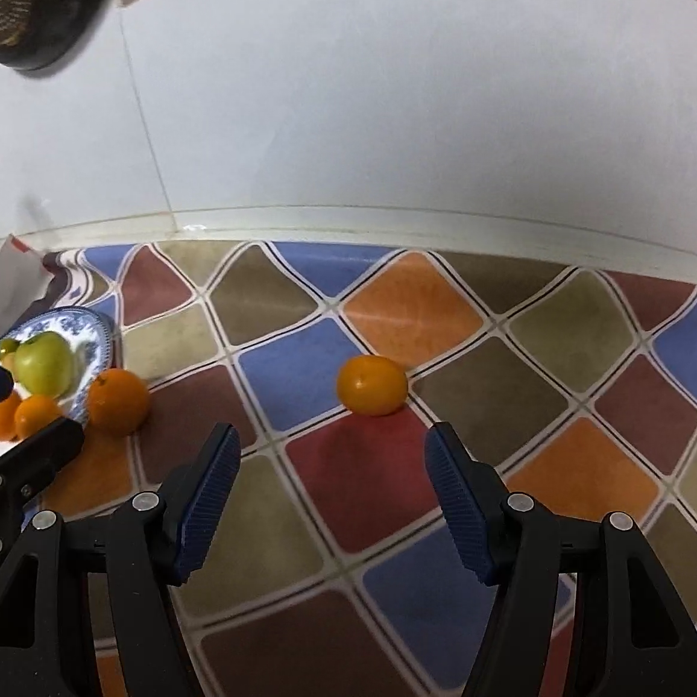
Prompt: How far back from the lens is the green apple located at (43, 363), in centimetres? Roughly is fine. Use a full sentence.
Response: The distance between the lens and the green apple located at (43, 363) is 20 centimetres.

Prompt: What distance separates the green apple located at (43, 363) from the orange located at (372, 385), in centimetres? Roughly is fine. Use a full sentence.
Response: Going straight from the green apple located at (43, 363) to the orange located at (372, 385) covers 22 centimetres.

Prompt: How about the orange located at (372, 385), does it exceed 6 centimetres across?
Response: No.

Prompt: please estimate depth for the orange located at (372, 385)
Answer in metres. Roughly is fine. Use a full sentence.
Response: The orange located at (372, 385) has a depth from the camera of 0.18 metres.

